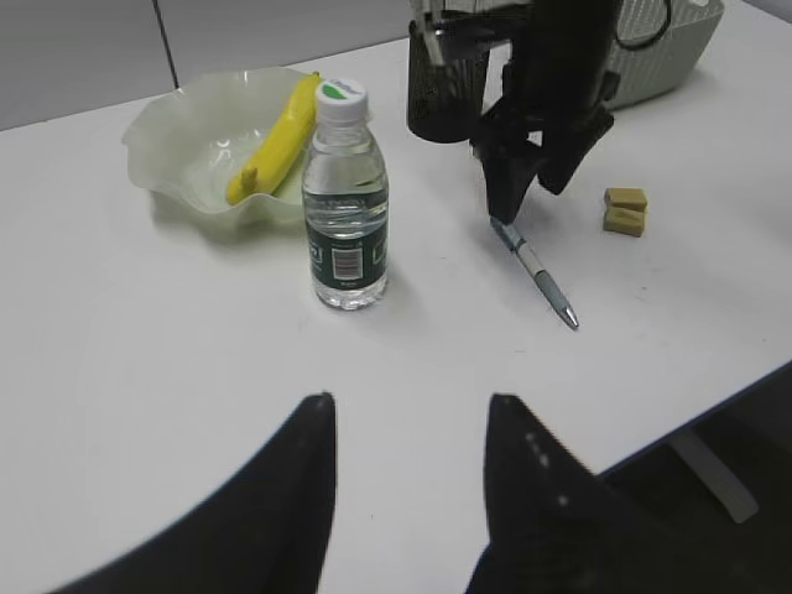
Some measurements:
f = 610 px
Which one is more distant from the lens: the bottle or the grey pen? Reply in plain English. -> I'd go with the grey pen.
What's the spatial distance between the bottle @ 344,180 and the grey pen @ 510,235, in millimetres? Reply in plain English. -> 184 mm or so.
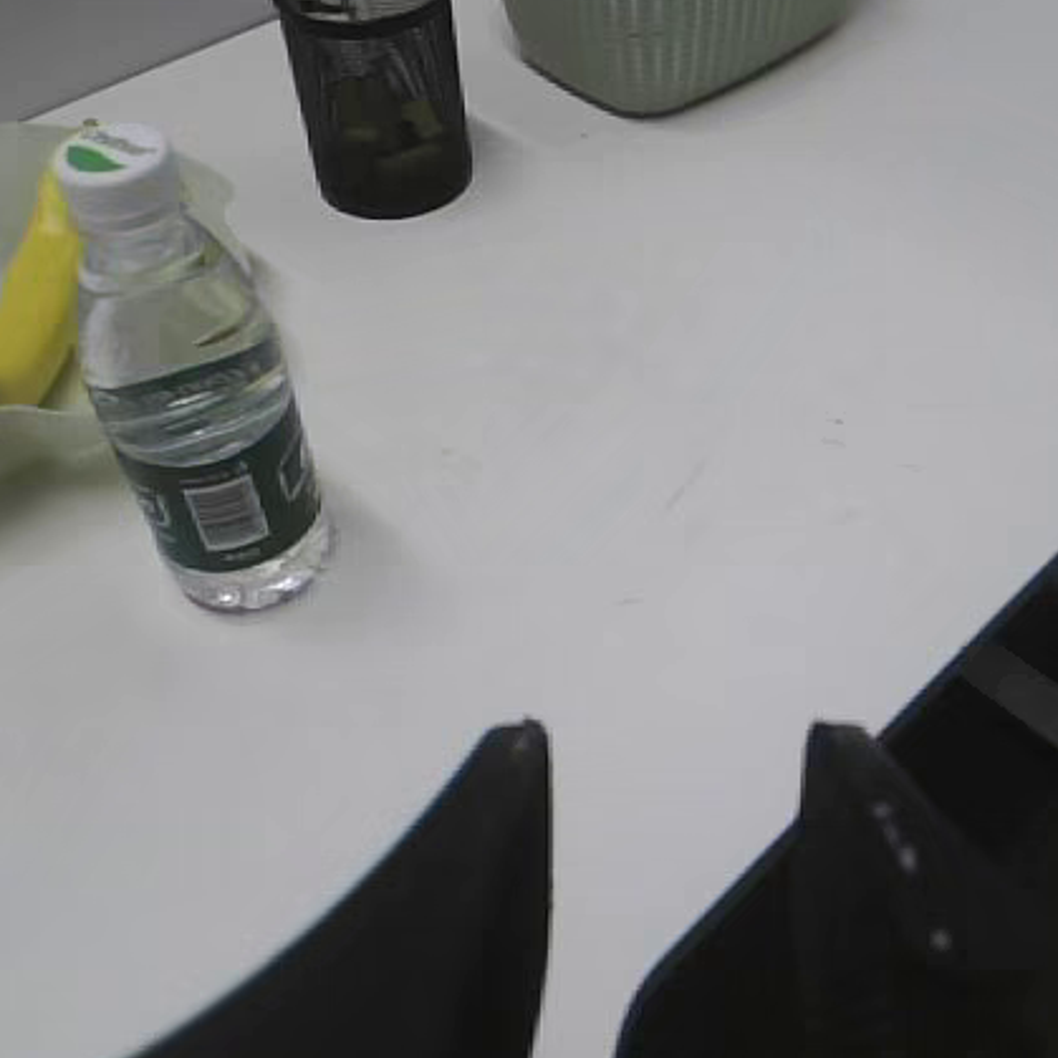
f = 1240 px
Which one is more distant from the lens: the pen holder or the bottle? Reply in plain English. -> I'd go with the pen holder.
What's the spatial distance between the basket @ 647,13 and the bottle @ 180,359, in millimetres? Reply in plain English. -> 348 mm or so.
